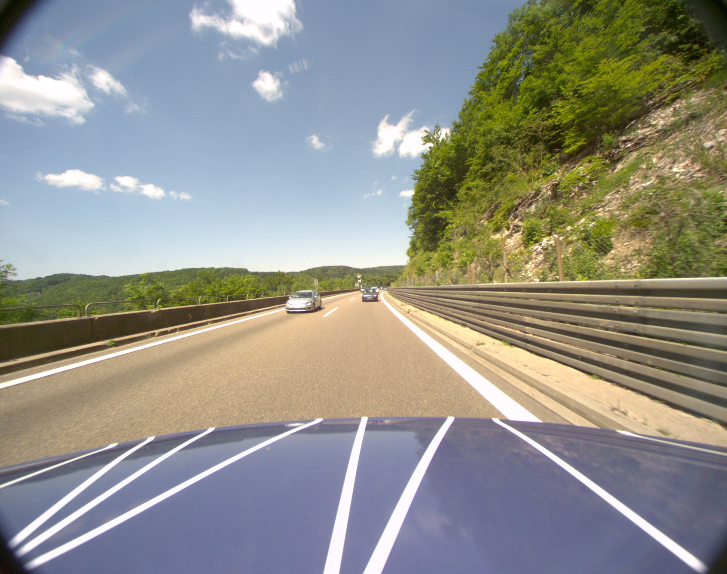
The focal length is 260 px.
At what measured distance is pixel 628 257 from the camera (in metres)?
5.95

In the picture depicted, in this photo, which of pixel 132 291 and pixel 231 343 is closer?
pixel 231 343

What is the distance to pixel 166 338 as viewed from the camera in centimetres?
910

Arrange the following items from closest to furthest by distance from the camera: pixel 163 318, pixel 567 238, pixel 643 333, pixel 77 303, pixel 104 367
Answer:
pixel 643 333
pixel 104 367
pixel 567 238
pixel 163 318
pixel 77 303

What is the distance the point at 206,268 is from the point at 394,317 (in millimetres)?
22715

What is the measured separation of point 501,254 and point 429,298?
146 inches

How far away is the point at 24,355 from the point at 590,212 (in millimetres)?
16422

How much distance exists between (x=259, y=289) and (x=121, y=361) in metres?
26.6

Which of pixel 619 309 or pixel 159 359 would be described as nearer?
pixel 619 309

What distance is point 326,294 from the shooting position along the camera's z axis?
145 ft

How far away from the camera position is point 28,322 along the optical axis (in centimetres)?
941

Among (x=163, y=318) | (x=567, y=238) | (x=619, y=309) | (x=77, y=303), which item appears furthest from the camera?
(x=77, y=303)

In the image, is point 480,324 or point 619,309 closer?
point 619,309

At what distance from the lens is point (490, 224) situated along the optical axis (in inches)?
744

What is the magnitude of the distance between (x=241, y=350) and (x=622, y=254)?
33.1 feet

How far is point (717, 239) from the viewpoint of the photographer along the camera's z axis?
4.56m

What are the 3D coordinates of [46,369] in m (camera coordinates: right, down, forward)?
(-7.10, 1.78, 5.70)

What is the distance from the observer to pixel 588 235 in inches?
274

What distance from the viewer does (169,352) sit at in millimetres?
7192

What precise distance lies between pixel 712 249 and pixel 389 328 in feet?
25.5

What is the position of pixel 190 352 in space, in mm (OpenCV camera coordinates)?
(-4839, 1738, 7071)

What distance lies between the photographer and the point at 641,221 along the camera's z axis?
6267mm

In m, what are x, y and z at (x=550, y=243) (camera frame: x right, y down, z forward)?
(6.41, -1.60, 8.80)
